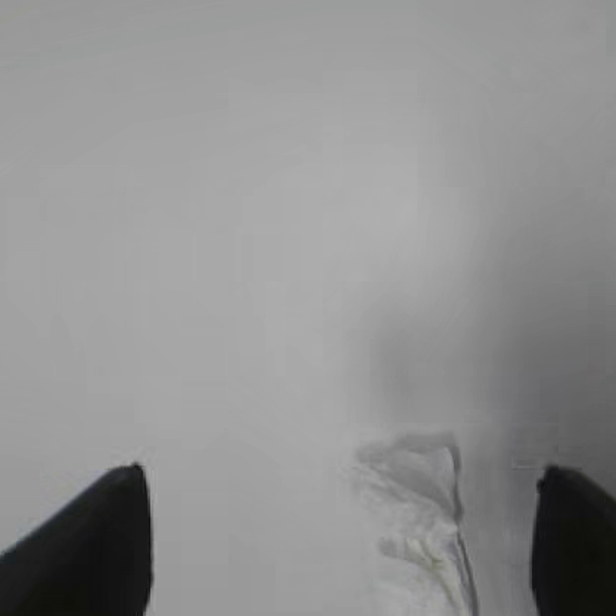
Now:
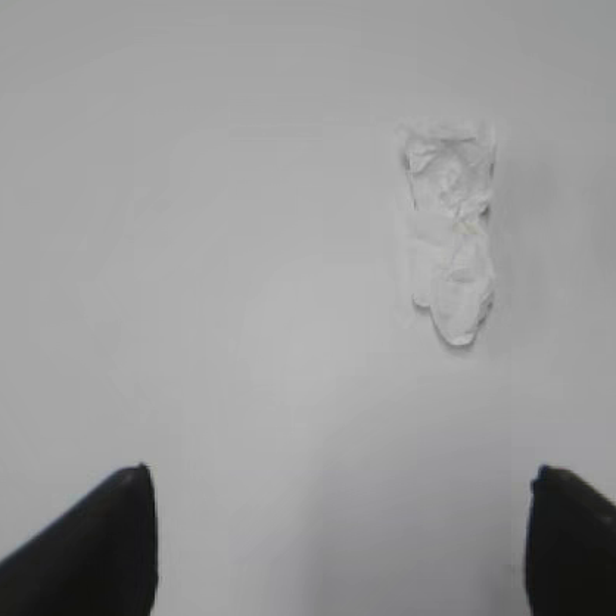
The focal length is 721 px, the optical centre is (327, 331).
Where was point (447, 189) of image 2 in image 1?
[407, 524]
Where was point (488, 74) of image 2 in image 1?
[438, 356]
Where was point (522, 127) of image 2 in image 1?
[485, 417]
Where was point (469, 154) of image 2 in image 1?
[425, 485]
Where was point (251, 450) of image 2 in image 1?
out of view
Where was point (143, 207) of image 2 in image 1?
hidden
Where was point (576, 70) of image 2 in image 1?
[542, 340]
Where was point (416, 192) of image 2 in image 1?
[375, 521]
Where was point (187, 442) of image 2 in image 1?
out of view
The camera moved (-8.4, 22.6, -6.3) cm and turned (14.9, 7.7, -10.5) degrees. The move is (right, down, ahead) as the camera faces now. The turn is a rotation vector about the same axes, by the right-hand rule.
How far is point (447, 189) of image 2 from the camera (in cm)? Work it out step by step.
Same point in image 1: (407, 524)
Lens distortion: small
Without the rotation = (407, 524) rotated by (-14.9, -7.7, 10.5) degrees = (254, 748)
Parallax in y = 748 - 189 = 559 px
Pixels from centre = 748 - 331 = 417 px
Depth = (focal length * move down - pixels from centre * move ahead) / parallax = (721 * 22.6 - 417 * (-6.3)) / 559 = (16294.6 - (-2627.1)) / 559 = 18921.7 / 559 = 33.8 cm
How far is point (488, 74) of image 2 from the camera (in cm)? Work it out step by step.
Same point in image 1: (438, 356)
Lens distortion: small
Without the rotation = (438, 356) rotated by (-14.9, -7.7, 10.5) degrees = (319, 560)
Parallax in y = 560 - 74 = 486 px
Pixels from centre = 560 - 331 = 229 px
Depth = (focal length * move down - pixels from centre * move ahead) / parallax = (721 * 22.6 - 229 * (-6.3)) / 486 = (16294.6 - (-1442.7)) / 486 = 17737.3 / 486 = 36.5 cm
